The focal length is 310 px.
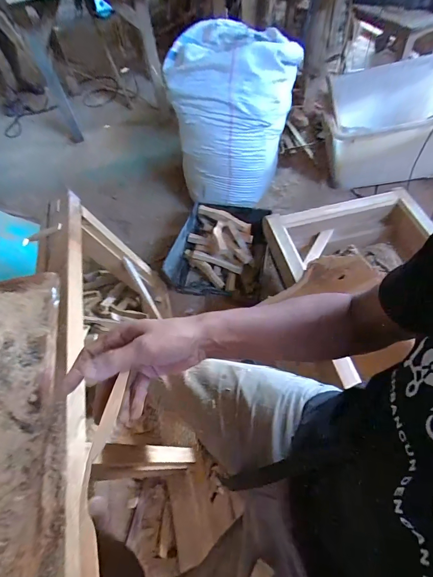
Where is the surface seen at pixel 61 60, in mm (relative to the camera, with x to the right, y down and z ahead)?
(-1091, -1605, 2186)

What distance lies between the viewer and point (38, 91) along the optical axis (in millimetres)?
1758

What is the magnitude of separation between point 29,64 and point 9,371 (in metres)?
1.898

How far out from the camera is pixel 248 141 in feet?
4.069

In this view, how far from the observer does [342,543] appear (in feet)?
1.285

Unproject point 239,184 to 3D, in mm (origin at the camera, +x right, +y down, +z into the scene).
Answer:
(106, -474, 1416)

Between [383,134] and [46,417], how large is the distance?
1453 mm

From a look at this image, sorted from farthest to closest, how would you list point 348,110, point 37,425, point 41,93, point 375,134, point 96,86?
point 96,86, point 41,93, point 348,110, point 375,134, point 37,425

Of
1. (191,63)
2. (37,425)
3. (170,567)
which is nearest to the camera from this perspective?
(37,425)

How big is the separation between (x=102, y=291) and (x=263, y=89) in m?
1.102

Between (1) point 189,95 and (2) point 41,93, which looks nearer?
(1) point 189,95

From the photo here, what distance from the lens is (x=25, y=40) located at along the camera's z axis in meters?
1.525

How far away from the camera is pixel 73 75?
7.327 ft

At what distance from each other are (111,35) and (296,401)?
8.431 ft

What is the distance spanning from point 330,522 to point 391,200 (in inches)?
44.76

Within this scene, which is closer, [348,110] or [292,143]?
[348,110]

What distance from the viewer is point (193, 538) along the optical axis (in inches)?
36.33

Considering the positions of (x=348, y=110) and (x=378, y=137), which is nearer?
(x=378, y=137)

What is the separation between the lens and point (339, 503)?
0.403m

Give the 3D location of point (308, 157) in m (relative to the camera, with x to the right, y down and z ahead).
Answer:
(0.499, -0.713, 1.691)

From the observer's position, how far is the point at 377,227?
4.175ft

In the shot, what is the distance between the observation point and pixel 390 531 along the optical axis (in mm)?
371

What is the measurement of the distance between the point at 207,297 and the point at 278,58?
0.933 metres
